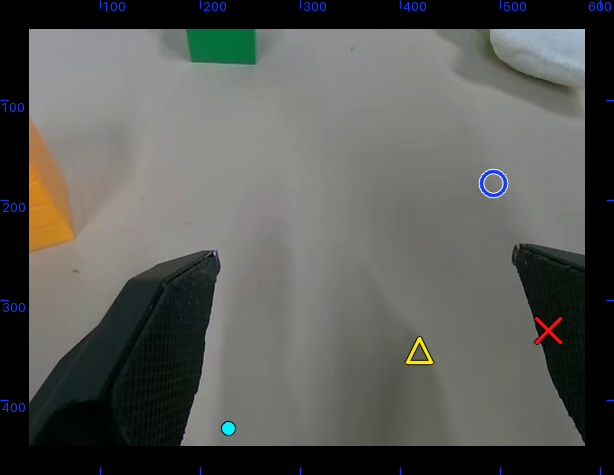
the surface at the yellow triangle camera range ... 0.137 meters
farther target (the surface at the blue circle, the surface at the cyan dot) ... the surface at the blue circle
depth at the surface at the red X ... 0.084 meters
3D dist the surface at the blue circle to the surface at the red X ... 0.114 meters
